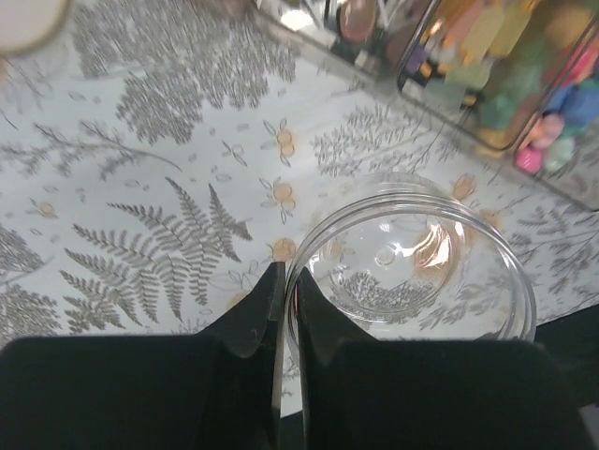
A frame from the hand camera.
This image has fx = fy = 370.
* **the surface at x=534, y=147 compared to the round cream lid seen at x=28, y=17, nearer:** the round cream lid seen at x=28, y=17
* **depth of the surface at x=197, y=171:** 243 millimeters
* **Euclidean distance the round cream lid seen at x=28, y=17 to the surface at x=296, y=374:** 305 millimeters
